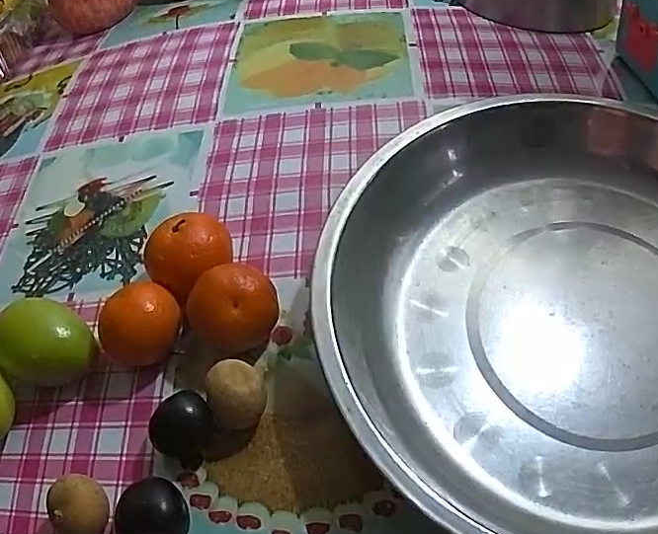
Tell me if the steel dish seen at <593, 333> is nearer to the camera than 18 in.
Yes.
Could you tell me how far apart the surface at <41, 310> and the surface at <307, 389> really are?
Approximately 4.9 in.
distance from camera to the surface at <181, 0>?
Approximately 19.4 in.
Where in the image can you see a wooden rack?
Can't see any wooden rack.
